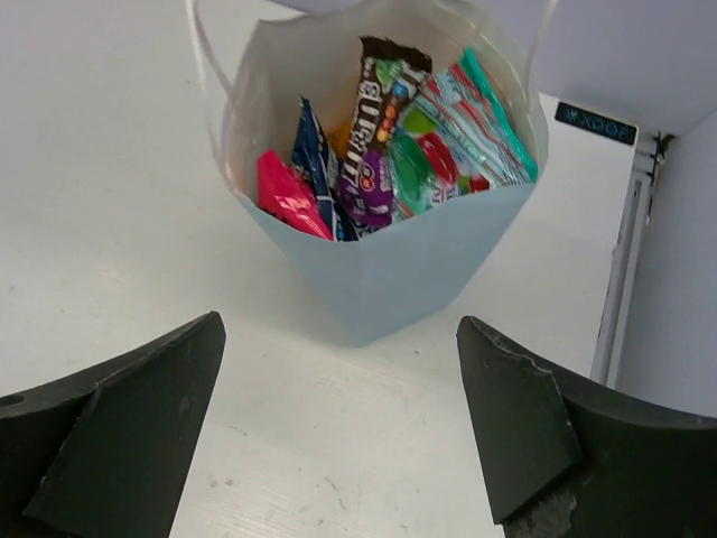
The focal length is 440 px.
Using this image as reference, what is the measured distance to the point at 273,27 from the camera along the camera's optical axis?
28.7 centimetres

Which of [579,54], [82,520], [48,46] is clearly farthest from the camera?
[48,46]

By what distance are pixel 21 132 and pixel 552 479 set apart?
696 mm

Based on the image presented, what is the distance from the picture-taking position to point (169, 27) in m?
0.608

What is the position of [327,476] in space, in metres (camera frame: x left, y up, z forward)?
(0.032, -0.206, 0.447)

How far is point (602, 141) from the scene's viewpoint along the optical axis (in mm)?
581

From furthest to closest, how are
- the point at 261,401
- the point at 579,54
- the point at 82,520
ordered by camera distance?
the point at 579,54
the point at 261,401
the point at 82,520

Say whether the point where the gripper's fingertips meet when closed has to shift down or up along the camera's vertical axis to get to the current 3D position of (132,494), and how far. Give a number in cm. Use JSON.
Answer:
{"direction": "down", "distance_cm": 2.9}

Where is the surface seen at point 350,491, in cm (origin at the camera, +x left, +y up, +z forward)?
(0.9, -21.9, 44.4)

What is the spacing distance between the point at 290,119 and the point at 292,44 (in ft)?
0.196

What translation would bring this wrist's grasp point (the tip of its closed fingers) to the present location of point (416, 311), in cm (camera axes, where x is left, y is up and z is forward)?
(-6.4, -1.9, 29.2)

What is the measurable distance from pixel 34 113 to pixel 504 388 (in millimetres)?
684

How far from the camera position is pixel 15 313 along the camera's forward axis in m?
0.485

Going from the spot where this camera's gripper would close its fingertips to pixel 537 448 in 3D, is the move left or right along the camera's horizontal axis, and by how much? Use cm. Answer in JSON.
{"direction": "right", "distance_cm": 4.2}

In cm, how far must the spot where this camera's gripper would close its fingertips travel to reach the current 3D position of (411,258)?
14.8

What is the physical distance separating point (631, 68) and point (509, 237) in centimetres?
25.4

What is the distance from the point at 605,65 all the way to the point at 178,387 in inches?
24.50

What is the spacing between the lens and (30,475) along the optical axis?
0.062 meters

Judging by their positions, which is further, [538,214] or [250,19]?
[250,19]

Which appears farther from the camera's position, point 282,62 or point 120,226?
point 120,226

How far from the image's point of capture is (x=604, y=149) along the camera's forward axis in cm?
57.7

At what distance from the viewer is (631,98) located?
1.851 ft

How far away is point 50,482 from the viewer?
66 mm

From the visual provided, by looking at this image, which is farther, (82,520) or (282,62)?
(282,62)

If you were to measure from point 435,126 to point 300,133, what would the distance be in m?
0.097

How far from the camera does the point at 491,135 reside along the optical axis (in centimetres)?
29.4

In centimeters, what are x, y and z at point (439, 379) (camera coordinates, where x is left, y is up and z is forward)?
(-8.8, -11.3, 48.0)
